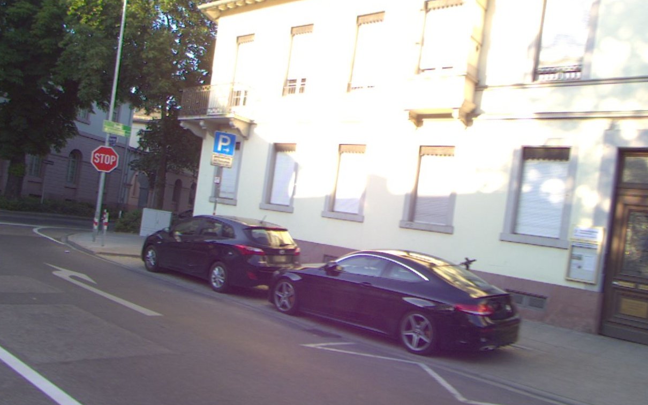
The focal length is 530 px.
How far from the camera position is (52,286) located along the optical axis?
857cm

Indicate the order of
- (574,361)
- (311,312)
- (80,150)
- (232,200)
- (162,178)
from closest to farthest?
(574,361) → (311,312) → (232,200) → (162,178) → (80,150)

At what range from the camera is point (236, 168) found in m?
18.4

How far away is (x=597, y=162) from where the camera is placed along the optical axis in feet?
34.7

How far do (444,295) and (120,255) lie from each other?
9.99m

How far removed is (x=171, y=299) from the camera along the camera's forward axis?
916cm

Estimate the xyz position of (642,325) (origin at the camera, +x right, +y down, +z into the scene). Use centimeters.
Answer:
(620, 230, 986)

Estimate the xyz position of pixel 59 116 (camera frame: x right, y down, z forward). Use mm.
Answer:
(-14293, -4413, 29616)

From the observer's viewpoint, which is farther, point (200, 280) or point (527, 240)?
point (200, 280)

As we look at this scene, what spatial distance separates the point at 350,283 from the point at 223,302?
2.71 meters

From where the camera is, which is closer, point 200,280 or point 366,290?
point 366,290

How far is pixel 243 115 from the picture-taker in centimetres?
1860

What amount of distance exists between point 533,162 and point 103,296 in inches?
355

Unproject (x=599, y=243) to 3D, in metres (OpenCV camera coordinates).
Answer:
(5.51, 0.78, 10.29)

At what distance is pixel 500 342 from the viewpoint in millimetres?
7129

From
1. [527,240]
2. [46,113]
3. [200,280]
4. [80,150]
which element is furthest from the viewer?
[80,150]

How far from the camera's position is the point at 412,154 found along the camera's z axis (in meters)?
13.6

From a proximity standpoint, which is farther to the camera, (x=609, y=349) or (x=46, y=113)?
(x=46, y=113)

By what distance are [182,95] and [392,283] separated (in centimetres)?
1572

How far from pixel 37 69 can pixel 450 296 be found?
2579 centimetres

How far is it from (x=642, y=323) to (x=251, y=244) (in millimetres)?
7778

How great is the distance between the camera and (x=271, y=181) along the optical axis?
17.0m

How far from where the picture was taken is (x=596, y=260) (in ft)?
33.9
